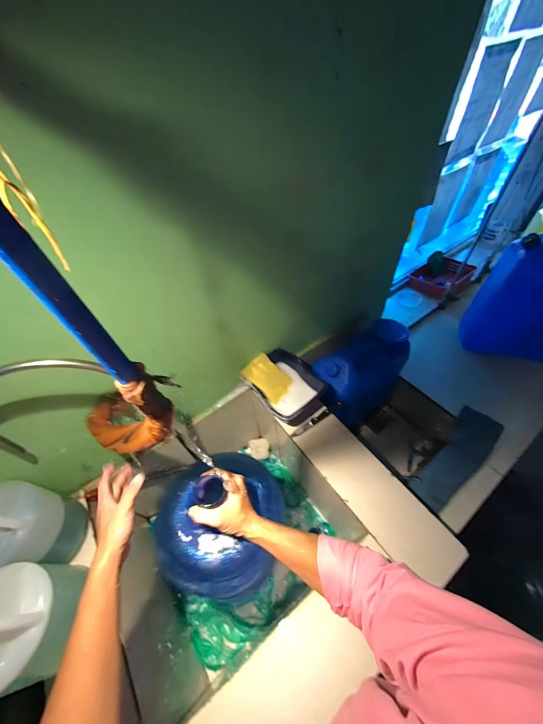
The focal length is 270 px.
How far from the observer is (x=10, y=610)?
1.209 feet

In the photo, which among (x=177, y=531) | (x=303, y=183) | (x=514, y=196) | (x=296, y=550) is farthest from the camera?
(x=514, y=196)

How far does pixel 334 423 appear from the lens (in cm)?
72.0

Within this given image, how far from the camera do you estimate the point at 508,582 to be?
1.176 m

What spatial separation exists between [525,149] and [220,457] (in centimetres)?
198.6

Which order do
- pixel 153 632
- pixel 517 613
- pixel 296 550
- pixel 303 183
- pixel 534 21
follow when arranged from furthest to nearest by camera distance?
pixel 517 613, pixel 534 21, pixel 153 632, pixel 303 183, pixel 296 550

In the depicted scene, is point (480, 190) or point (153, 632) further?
point (480, 190)

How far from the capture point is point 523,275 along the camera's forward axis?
84.7cm

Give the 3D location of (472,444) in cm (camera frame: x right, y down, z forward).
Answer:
(60.1, 24.8, 79.7)

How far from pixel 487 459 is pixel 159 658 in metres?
1.063

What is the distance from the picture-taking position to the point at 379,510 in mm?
595

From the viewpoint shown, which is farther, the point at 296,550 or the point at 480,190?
the point at 480,190

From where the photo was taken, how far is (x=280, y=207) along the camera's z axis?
63.5cm

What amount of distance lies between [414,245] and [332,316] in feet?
2.197

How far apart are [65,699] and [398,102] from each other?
116.3 centimetres

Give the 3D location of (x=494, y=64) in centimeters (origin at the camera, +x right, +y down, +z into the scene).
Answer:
(69.0, -92.3, 82.4)

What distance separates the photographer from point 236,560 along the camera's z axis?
460mm

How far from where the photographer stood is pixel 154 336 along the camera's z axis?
0.530 meters

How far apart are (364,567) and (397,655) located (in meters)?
0.105

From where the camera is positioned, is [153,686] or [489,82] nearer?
[153,686]

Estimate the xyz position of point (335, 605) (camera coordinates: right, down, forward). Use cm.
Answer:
(8.9, 33.6, 36.8)

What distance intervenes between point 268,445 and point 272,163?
0.872m

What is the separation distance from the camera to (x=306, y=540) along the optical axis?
1.354ft
